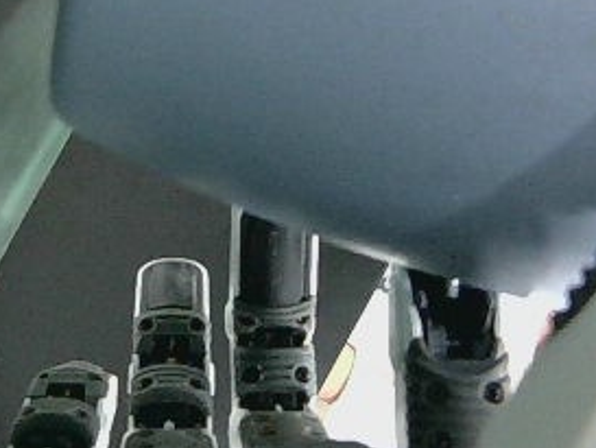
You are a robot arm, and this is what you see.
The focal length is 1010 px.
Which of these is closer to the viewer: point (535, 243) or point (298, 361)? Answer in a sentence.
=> Of point (535, 243) and point (298, 361), the shallower in depth is point (535, 243).
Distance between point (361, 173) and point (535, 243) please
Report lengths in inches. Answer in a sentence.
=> In the real scene, point (361, 173) and point (535, 243) are separated by 0.8 in, point to point.
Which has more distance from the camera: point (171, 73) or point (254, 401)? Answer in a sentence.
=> Of point (254, 401) and point (171, 73), the camera is farther from point (254, 401).
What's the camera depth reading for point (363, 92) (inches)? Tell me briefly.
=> The distance from the camera to point (363, 92) is 4.3 in.
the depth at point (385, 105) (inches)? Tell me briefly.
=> The camera is separated from point (385, 105) by 4.3 in.
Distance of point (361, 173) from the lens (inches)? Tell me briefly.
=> The photo places point (361, 173) at a depth of 4.6 in.
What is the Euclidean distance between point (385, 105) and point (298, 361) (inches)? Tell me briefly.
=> Between point (385, 105) and point (298, 361), the distance is 4.8 in.
